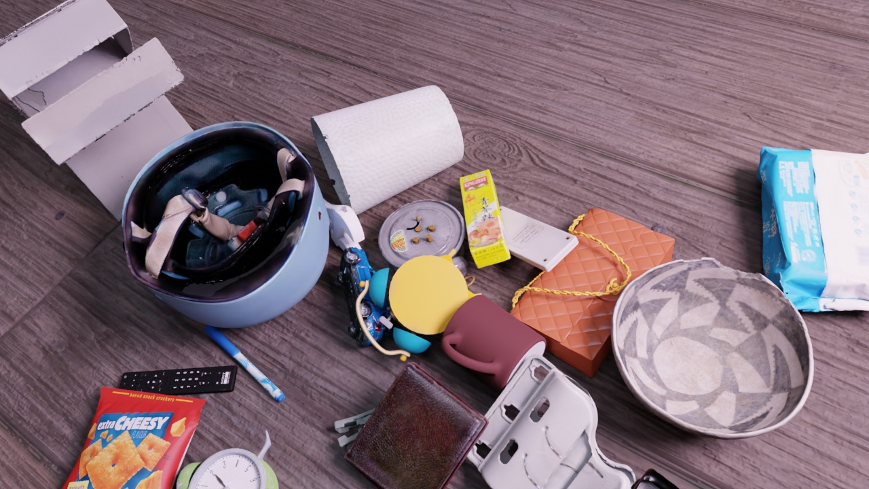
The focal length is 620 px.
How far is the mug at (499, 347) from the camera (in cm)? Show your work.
Opposite edges: (464, 302), (541, 355)
Real size: about 9.5 cm
Apparent size = sqrt((541 - 464)^2 + (355 - 302)^2) = 93 px
Distance = focal length * real size / apparent size = 620 * 9.5 / 93 = 63.3 cm
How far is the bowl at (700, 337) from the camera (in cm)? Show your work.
Opposite edges: (612, 349), (813, 350)
Real size: about 19.4 cm
Apparent size = sqrt((813 - 612)^2 + (350 - 349)^2) = 201 px
Distance = focal length * real size / apparent size = 620 * 19.4 / 201 = 59.8 cm
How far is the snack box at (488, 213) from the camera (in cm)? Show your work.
Opposite edges: (472, 173), (492, 265)
Real size: about 11.1 cm
Apparent size = sqrt((492 - 472)^2 + (265 - 173)^2) = 94 px
Distance = focal length * real size / apparent size = 620 * 11.1 / 94 = 73.2 cm
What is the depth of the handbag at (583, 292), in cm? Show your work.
Opposite edges: (633, 221), (547, 350)
Real size: about 16.9 cm
Apparent size = sqrt((633 - 547)^2 + (350 - 221)^2) = 155 px
Distance = focal length * real size / apparent size = 620 * 16.9 / 155 = 67.6 cm
